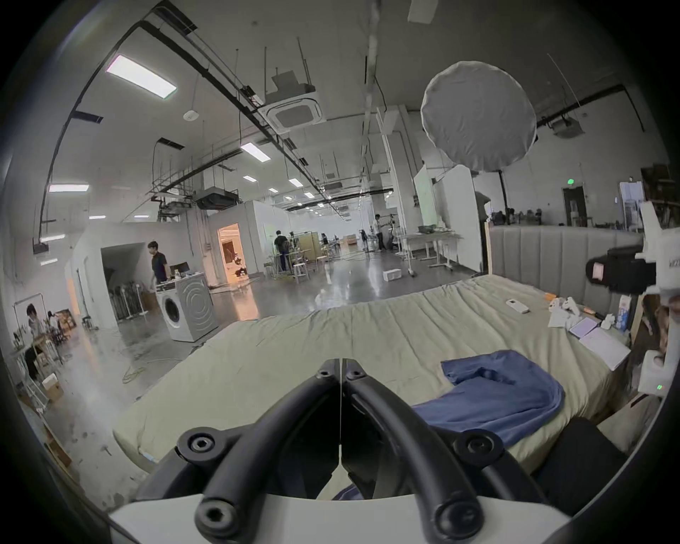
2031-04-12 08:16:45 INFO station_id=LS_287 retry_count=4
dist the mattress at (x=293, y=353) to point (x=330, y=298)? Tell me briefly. My estimate is 2.50 meters.
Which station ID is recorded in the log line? The station ID recorded is LS_287.
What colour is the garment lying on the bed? Dark blue
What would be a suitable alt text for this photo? A gripper's view over a bed with clothing on it, in a large open indoor workspace with people in the background.
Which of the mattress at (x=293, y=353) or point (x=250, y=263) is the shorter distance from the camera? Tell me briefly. It's the mattress at (x=293, y=353).
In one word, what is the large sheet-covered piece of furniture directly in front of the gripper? Bed
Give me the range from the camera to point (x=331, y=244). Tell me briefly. About 7.26 meters from the camera.
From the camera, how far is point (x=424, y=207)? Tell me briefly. Close to 4.28 meters.
